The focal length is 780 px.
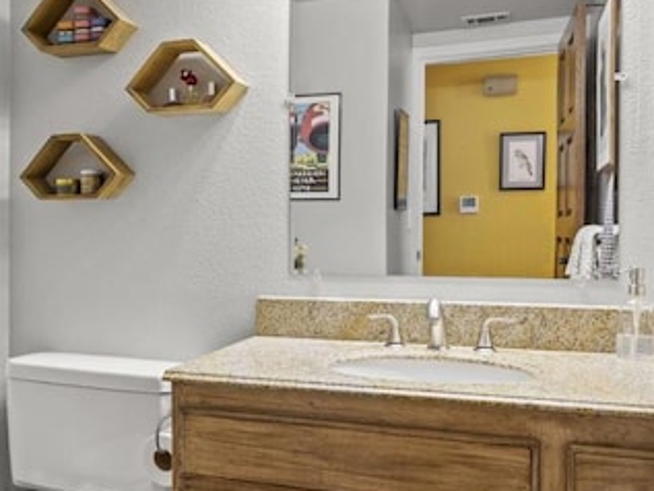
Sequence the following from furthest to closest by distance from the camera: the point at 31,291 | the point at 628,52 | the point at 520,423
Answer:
the point at 31,291, the point at 628,52, the point at 520,423

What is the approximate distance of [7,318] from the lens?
8.01ft

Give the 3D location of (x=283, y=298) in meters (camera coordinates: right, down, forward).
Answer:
(-0.13, 0.15, 2.19)

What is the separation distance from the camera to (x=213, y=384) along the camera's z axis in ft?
5.33

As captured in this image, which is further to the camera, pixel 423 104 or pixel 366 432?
pixel 423 104

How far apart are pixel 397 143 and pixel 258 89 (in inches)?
16.8

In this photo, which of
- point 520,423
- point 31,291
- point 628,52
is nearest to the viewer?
point 520,423

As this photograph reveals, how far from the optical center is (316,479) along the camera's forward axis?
1576 millimetres

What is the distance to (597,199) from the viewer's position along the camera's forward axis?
6.58 feet

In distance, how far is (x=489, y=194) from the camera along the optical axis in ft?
6.84

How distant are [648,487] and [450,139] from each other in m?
0.99

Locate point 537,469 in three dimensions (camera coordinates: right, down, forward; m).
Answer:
(0.37, 0.40, 1.47)

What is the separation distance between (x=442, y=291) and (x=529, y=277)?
22 centimetres

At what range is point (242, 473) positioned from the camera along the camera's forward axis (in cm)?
162

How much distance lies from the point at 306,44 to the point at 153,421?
3.66ft

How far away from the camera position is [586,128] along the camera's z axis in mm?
2016

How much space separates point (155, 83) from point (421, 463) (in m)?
1.37

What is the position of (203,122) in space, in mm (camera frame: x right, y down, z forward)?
(-365, -360, 2248)

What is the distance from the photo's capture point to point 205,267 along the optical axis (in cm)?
227

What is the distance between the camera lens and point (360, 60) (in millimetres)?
2155

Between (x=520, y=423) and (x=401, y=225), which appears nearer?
(x=520, y=423)

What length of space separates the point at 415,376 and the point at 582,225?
1.85 ft
